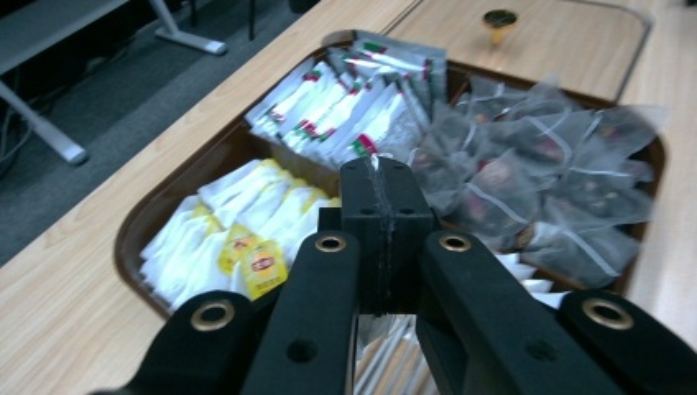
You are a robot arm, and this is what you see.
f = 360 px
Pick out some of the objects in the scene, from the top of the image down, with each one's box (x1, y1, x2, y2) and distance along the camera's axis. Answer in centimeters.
1. small gold cup: [483, 10, 518, 46], 34.5 cm
2. brown plastic tray: [115, 33, 666, 318], 26.9 cm
3. mesh tea bag: [454, 76, 528, 123], 24.1 cm
4. mesh tea bag: [503, 77, 582, 120], 22.2 cm
5. mesh tea bag: [593, 105, 666, 158], 20.9 cm
6. mesh tea bag: [480, 112, 593, 178], 20.6 cm
7. mesh tea bag: [406, 148, 464, 217], 20.2 cm
8. mesh tea bag: [449, 150, 539, 250], 18.8 cm
9. mesh tea bag: [521, 198, 638, 288], 17.5 cm
10. yellow tea bag packet: [191, 199, 224, 235], 25.5 cm
11. yellow tea bag packet: [219, 224, 261, 276], 21.6 cm
12. yellow tea bag packet: [240, 240, 288, 300], 20.8 cm

